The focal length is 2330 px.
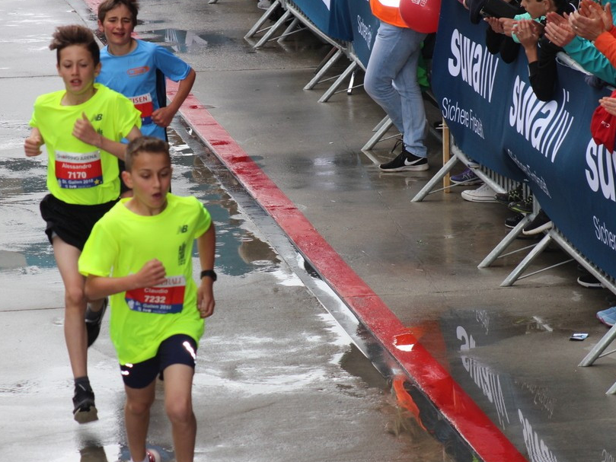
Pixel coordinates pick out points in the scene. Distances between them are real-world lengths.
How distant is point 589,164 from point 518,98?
220 cm

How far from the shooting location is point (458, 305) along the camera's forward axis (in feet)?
50.3

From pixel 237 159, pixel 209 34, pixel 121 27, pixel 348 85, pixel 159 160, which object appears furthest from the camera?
pixel 209 34

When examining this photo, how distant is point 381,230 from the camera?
18.2m

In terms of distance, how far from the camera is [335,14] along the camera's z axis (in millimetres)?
24832

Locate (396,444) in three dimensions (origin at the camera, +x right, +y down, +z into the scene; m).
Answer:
(0.45, 1.08, 11.75)

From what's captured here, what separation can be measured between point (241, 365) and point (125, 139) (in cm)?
173

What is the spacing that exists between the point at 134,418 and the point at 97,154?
2376mm

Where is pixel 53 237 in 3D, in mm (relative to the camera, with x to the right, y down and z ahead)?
(-1395, 33, 12751)

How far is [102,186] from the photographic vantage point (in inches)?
499

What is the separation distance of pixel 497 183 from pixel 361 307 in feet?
8.34

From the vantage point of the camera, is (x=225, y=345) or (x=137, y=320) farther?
(x=225, y=345)

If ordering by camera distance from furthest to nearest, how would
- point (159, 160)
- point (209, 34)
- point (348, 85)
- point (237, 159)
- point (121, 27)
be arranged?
point (209, 34) > point (348, 85) > point (237, 159) > point (121, 27) > point (159, 160)

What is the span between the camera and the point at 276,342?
14.3m

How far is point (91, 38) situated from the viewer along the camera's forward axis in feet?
40.7

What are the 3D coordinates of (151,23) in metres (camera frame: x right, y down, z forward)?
(-2.23, -2.96, 33.31)

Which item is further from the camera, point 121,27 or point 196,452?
point 121,27

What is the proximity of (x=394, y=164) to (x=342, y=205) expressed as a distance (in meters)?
1.81

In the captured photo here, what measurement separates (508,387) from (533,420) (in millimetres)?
816

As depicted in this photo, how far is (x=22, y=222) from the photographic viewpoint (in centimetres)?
1868

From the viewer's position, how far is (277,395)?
1290 cm

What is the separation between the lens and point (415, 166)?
2114 centimetres

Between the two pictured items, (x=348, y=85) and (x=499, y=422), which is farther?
(x=348, y=85)
